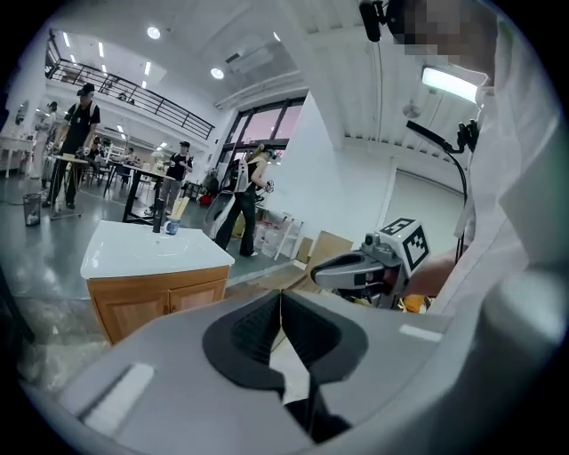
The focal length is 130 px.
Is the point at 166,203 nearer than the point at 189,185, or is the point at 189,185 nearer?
the point at 166,203

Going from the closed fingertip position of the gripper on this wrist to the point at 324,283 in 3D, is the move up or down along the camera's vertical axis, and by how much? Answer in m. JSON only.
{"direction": "down", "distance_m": 0.031}

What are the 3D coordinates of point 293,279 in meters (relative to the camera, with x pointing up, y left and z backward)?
(-0.806, -0.183, -1.912)

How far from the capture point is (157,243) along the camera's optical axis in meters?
0.487

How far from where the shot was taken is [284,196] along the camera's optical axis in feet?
9.612

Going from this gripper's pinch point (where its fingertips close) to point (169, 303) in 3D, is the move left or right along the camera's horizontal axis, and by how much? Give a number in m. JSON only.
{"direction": "left", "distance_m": 0.463}

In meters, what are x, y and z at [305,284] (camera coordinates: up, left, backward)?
(-0.967, -0.388, -2.058)

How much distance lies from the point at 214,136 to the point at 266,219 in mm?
5142

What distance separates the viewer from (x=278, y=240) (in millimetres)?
2298

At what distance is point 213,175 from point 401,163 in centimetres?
533.3

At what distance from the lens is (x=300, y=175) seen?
2806mm

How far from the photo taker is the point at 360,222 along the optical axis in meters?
2.173

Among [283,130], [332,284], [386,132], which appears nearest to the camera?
[332,284]

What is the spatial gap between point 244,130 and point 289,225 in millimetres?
4722

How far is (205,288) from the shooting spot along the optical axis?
0.541m

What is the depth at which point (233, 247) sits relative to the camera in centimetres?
207.1

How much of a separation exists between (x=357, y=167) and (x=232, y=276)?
8.929 feet

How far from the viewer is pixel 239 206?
1.648 metres

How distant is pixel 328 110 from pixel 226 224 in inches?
85.92

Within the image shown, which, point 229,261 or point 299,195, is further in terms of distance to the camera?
point 299,195

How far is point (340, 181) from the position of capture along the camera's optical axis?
2.394 meters

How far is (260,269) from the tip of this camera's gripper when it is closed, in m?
1.687

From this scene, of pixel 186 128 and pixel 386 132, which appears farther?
pixel 186 128

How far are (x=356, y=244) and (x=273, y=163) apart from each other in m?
3.045

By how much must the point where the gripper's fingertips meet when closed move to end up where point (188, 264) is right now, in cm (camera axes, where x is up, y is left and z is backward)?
(-10.2, 38.1, -35.3)

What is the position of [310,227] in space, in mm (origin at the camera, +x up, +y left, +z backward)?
(-31, -575, -2605)

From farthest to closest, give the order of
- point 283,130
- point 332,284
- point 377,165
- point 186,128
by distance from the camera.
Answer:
point 186,128 > point 283,130 > point 377,165 > point 332,284
